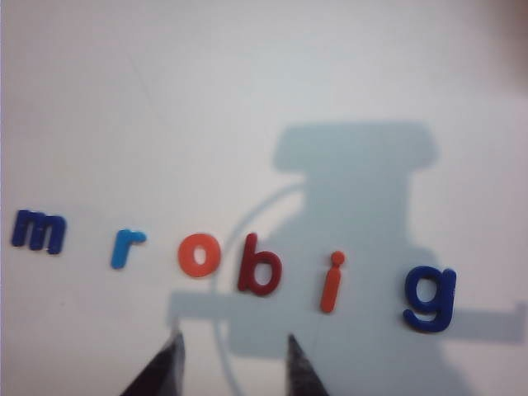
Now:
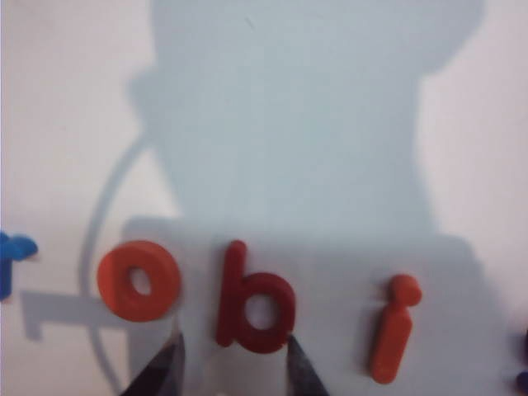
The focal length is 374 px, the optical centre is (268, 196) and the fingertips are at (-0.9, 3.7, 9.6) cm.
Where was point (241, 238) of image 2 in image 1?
[255, 232]
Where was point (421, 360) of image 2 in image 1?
[349, 301]
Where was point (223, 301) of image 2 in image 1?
[243, 265]
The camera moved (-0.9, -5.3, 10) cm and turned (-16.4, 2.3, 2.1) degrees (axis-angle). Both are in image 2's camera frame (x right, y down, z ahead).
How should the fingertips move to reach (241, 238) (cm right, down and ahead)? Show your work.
Same point in image 1: (255, 232)
Lens distortion: small
With the camera's turn undone = (255, 232) rotated by (16.4, -2.3, -2.1) degrees = (239, 125)
Shift in y = 125 − 238 = -113 px
Pixels from centre = 125 − 196 = -71 px
Depth = (focal length × move down − pixels from centre × move ahead) ÷ shift = (374 × (-5.3) − (-71) × 10) ÷ (-113) = (-1982.2 − (-710)) ÷ (-113) = -1272.2 ÷ (-113) = 11.3 cm
Right of the camera = (x − centre x) × depth ÷ focal length = (241 − 268) × 11.3 ÷ 374 = -0.8 cm
Down from the camera = (y − centre y) × depth ÷ focal length = (238 − 196) × 11.3 ÷ 374 = 1.3 cm
From the fingertips = (right, down, depth) − fingertips = (-0.8, 1.3, 11.3) − (-0.9, 3.7, 9.6) = (0.1, -2.4, 1.7) cm
Between the fingers? no
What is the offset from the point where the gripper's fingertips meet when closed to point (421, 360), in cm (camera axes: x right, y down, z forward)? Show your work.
Same point in image 1: (349, 301)
Lens distortion: small
With the camera's turn undone = (349, 301) rotated by (16.4, -2.3, -2.1) degrees = (332, 188)
Shift in y = 188 − 360 = -172 px
Pixels from centre = 188 − 196 = -8 px
Depth = (focal length × move down − pixels from centre × move ahead) ÷ shift = (374 × (-5.3) − (-8) × 10) ÷ (-172) = (-1982.2 − (-80)) ÷ (-172) = -1902.2 ÷ (-172) = 11.1 cm
Right of the camera = (x − centre x) × depth ÷ focal length = (421 − 268) × 11.1 ÷ 374 = 4.5 cm
Down from the camera = (y − centre y) × depth ÷ focal length = (360 − 196) × 11.1 ÷ 374 = 4.9 cm
From the fingertips = (right, down, depth) − fingertips = (4.5, 4.9, 11.1) − (-0.9, 3.7, 9.6) = (5.4, 1.2, 1.5) cm
Between the fingers? no
